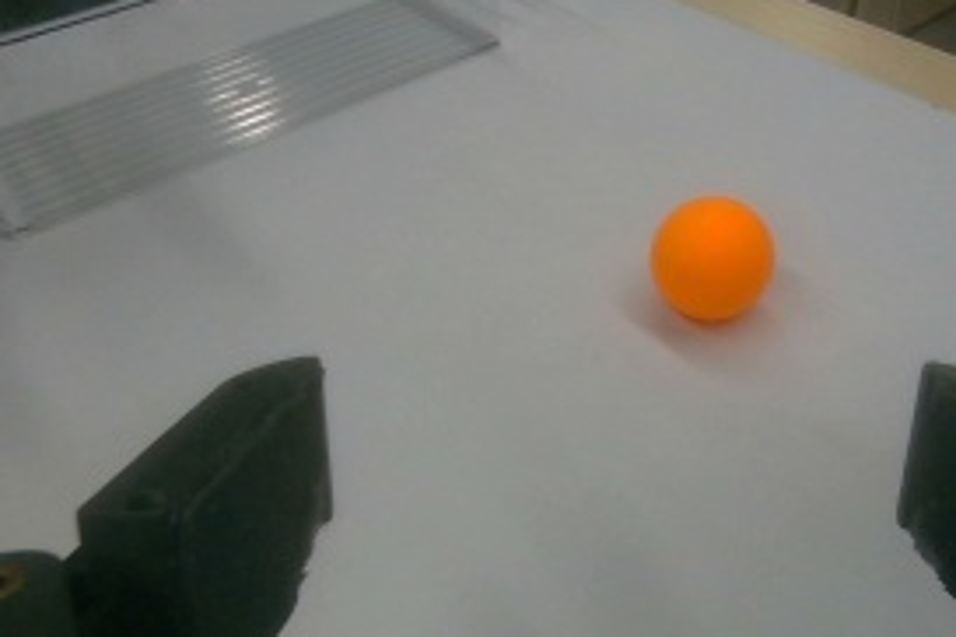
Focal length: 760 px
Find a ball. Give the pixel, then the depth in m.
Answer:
<712, 257>, 0.240 meters
